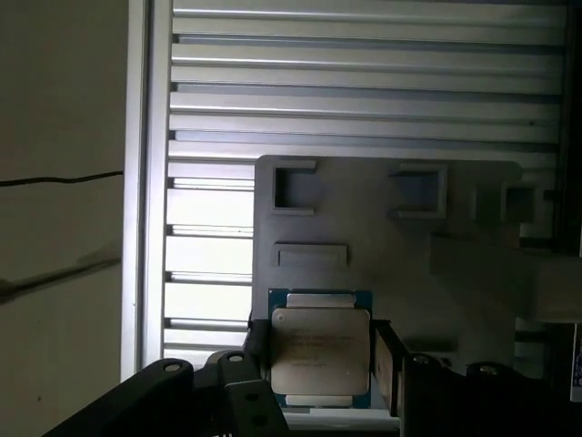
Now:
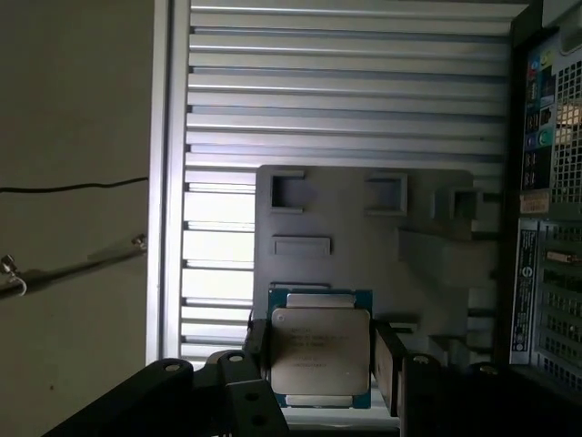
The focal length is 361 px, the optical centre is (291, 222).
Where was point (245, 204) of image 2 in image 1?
[241, 203]
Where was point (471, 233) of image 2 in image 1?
[519, 239]
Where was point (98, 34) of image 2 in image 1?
[88, 25]
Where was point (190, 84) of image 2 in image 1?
[174, 56]
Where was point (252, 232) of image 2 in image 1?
[250, 238]
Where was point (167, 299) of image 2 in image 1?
[147, 317]
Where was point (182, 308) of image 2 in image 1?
[165, 329]
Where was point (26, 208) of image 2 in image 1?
[12, 210]
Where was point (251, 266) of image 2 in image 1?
[249, 279]
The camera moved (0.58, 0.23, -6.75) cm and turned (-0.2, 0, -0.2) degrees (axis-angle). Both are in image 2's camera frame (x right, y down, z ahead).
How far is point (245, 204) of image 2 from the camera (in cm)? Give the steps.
Same point in image 1: (241, 203)
Lens distortion: small
With the camera's turn undone = (241, 203) rotated by (0.2, 0, 0.2) degrees = (241, 202)
Disparity in x = 241 - 245 = -4 px, too small to triangulate
Estimated depth ≈ 36.7 cm
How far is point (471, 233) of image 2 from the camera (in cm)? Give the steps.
Same point in image 1: (519, 239)
Lens distortion: small
With the camera's turn undone = (519, 239) rotated by (0.2, 0, 0.2) degrees = (519, 239)
Disparity in x = 519 - 471 = 48 px
Pixels from centre = 519 - 291 = 228 px
Depth = (focal length × move right - pixels from centre × move ahead) / disparity = (361 × 0.58 - 228 × (-6.75)) / 48 = (209.38 - (-1539)) / 48 = 1748.38 / 48 = 36.4 cm
